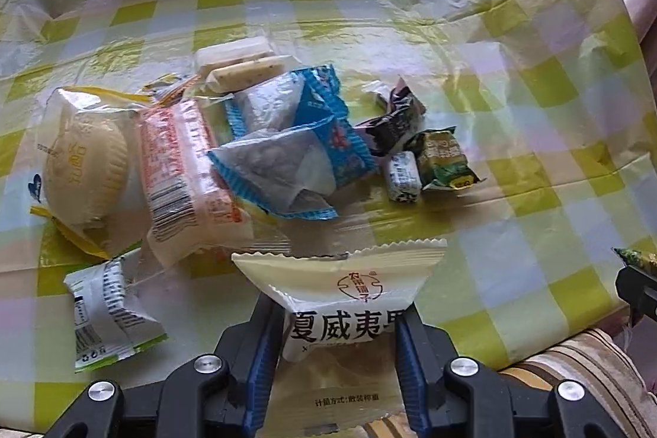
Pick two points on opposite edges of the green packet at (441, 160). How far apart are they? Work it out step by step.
True span ≈ 4.7 cm
Opposite edges: (428, 129), (454, 190)
Apparent span = √((454 - 428)² + (190 - 129)²) = 66 px
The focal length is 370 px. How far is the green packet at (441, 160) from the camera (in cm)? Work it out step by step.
Depth = focal length · true span / apparent span = 370 · 4.7 / 66 = 26.3 cm
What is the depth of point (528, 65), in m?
0.352
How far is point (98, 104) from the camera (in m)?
0.178
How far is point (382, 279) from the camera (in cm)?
10.5
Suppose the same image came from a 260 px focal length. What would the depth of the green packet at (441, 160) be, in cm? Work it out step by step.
Depth = focal length · true span / apparent span = 260 · 4.7 / 66 = 18.5 cm
